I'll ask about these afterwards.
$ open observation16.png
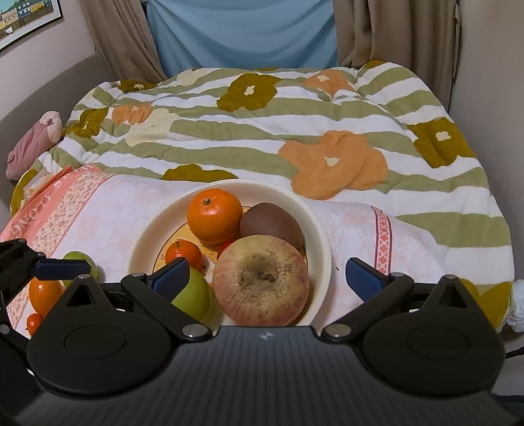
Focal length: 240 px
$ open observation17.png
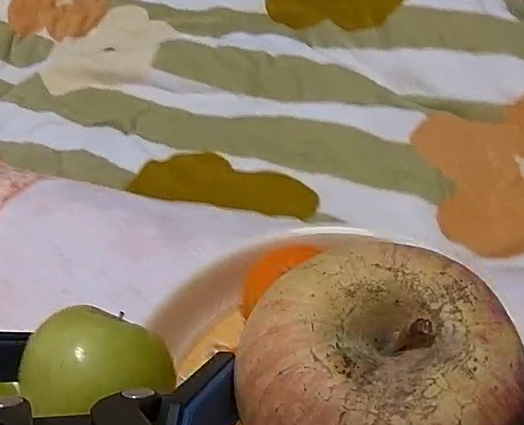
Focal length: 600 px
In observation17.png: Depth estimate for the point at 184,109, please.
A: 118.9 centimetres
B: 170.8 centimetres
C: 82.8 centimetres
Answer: C
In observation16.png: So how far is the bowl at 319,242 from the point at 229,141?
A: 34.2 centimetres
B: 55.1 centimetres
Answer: B
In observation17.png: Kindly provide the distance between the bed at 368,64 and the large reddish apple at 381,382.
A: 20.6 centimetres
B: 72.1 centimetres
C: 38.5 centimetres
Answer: B
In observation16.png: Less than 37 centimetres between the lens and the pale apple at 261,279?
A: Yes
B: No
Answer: A
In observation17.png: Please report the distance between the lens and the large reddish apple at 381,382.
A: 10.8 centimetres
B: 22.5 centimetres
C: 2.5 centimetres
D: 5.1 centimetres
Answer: A
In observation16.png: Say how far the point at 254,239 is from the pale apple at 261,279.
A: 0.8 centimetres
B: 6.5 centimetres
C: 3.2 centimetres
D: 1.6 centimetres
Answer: C
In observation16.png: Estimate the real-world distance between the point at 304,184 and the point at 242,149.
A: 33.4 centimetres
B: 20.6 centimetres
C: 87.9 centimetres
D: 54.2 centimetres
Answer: B
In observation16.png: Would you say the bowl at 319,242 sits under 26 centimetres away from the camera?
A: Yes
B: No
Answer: A
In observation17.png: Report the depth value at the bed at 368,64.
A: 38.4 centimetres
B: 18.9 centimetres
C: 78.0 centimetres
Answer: C
